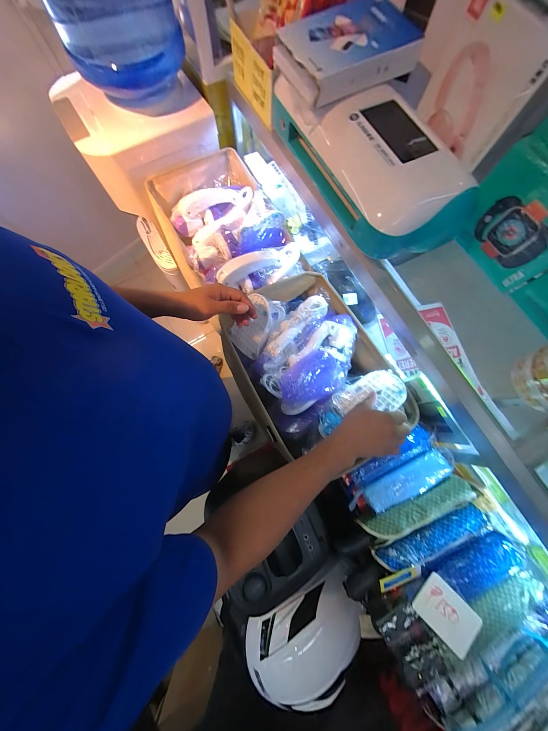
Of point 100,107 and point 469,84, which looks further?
point 100,107

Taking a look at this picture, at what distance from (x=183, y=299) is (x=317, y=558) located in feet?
1.81

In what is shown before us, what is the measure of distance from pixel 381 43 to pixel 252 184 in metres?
0.42

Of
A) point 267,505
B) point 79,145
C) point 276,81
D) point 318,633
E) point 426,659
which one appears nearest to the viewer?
point 267,505

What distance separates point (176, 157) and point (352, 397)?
823mm

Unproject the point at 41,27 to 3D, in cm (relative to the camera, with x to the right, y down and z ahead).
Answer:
(-73.1, -106.1, 75.6)

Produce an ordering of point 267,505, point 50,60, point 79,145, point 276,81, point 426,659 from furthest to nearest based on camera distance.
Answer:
point 50,60
point 79,145
point 276,81
point 426,659
point 267,505

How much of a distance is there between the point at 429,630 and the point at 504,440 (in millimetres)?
331

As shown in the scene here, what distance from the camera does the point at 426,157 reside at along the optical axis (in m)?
0.36

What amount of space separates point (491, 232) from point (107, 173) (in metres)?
0.89

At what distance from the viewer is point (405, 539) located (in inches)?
17.36

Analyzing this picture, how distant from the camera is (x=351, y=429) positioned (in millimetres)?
405

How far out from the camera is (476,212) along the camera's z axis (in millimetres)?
401

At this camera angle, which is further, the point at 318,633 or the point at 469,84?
the point at 318,633

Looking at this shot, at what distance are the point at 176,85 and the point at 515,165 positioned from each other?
31.99 inches

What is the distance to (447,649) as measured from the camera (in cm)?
37.5

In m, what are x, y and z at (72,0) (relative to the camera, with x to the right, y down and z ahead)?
(-0.377, -0.682, 0.450)

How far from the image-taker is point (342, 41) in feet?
1.21

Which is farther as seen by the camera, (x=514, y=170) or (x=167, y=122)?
(x=167, y=122)

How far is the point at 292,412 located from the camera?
1.702ft

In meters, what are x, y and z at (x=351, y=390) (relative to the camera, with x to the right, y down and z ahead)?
(0.167, 0.054, 0.519)

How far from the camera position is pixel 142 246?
4.909 feet

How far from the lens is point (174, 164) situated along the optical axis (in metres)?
0.69
